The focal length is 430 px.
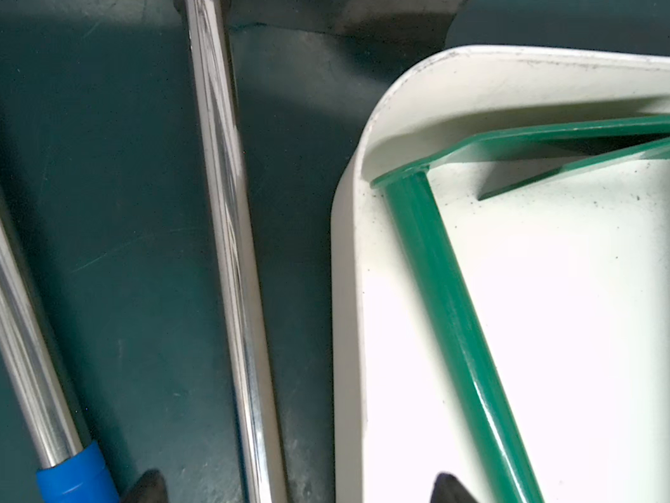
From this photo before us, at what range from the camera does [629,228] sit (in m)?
0.248

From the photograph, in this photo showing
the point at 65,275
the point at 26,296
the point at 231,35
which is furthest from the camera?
the point at 231,35

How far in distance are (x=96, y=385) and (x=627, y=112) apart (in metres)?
0.264

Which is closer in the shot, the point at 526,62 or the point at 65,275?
the point at 526,62

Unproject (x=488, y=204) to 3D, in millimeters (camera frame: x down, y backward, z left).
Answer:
(-23, -233, -79)

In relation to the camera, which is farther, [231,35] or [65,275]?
[231,35]

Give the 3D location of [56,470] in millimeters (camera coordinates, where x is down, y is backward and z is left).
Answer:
(85, -165, 116)

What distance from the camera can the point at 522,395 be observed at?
0.227 m

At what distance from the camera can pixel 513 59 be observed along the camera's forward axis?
14.8 cm

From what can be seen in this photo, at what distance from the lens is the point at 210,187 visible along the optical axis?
0.190 meters

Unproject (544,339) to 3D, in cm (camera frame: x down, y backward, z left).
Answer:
(4.3, -23.2, -10.8)

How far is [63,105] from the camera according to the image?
200 millimetres

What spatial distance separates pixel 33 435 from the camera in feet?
0.546

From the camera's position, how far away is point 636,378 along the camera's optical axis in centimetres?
24.1

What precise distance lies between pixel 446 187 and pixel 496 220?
0.103 ft

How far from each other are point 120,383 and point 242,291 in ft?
0.243

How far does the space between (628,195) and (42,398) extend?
307 mm

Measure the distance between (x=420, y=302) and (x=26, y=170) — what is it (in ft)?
0.663

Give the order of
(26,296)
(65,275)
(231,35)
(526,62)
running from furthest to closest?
(231,35) > (65,275) > (26,296) > (526,62)

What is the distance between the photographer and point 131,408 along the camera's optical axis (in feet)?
0.636

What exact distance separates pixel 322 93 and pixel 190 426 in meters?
0.171

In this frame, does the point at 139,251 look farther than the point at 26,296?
Yes

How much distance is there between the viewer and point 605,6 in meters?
0.261
